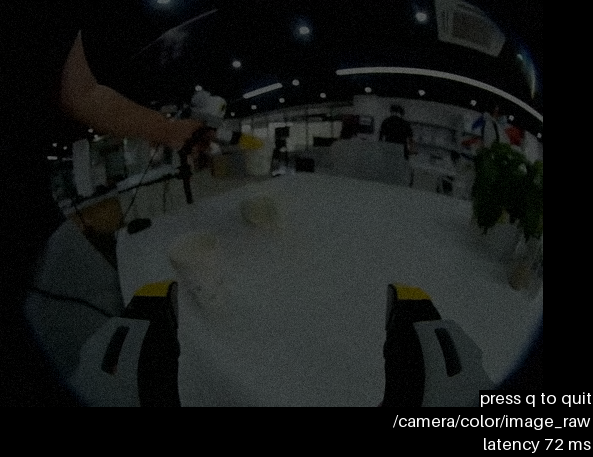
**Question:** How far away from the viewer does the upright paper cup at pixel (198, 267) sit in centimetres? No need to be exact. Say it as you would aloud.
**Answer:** nineteen centimetres

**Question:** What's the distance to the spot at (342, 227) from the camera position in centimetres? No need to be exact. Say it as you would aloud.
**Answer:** forty-five centimetres

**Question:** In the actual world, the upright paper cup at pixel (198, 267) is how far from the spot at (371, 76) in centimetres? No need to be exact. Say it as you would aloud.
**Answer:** five hundred seven centimetres

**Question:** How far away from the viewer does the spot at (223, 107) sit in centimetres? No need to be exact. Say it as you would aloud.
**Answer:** thirty-five centimetres

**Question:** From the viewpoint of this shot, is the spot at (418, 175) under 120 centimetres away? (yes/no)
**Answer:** no

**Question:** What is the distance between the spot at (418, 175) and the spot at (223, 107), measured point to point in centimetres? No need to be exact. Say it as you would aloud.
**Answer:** two hundred seventy-two centimetres

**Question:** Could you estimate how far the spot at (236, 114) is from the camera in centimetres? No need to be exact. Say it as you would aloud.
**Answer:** five hundred forty centimetres

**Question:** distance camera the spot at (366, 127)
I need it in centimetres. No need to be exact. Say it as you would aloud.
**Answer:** two hundred sixty centimetres

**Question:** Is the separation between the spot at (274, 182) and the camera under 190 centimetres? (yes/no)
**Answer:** yes

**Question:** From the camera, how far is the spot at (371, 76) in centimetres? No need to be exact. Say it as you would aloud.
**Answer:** three hundred eighteen centimetres

